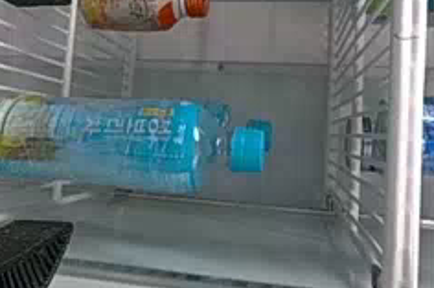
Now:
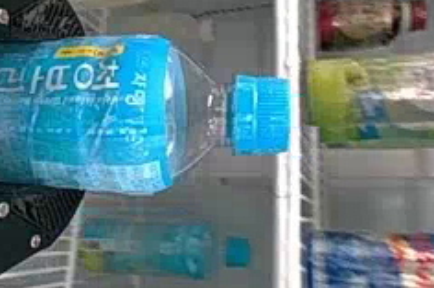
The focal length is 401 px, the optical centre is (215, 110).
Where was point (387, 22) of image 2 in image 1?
out of view
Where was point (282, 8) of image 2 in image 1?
out of view
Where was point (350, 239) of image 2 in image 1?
out of view
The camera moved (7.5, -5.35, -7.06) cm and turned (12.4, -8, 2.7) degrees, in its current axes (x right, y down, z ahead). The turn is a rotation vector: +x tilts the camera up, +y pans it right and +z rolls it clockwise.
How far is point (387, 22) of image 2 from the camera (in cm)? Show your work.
In image 1: out of view, so can't triangulate
Depth by eye ≈ 46.4 cm
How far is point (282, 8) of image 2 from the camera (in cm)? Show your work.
In image 1: out of view, so can't triangulate
Depth by eye ≈ 28.3 cm
